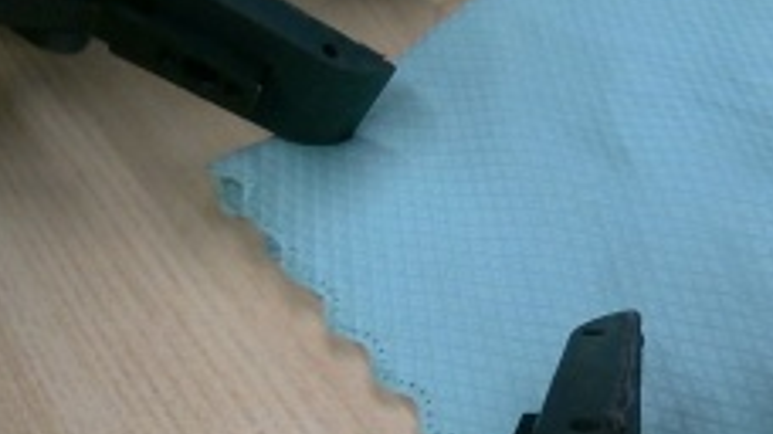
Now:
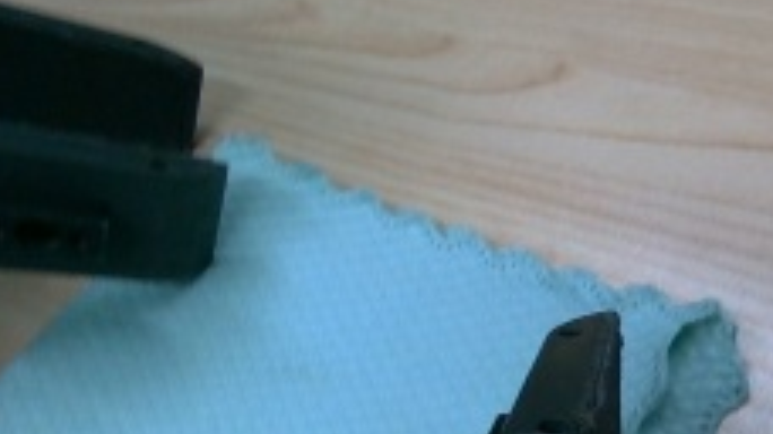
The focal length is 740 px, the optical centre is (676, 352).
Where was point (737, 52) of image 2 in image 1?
out of view
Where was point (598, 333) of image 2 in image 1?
on the gripper
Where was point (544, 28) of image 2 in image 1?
out of view
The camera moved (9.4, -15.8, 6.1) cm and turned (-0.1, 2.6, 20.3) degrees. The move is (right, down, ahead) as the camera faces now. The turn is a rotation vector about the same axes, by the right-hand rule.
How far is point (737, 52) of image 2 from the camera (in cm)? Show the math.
Match in image 1: out of view, so can't triangulate
Depth by eye ≈ 15.5 cm
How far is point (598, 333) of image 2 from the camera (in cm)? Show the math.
Match in image 1: it moves with the camera, so can't triangulate
Depth by eye ≈ 9.0 cm
